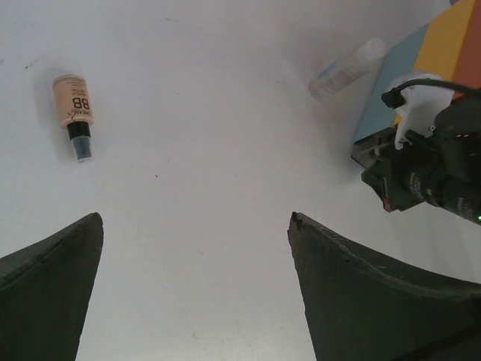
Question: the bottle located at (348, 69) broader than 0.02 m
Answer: yep

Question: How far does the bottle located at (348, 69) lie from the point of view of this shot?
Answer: Around 44.0 cm.

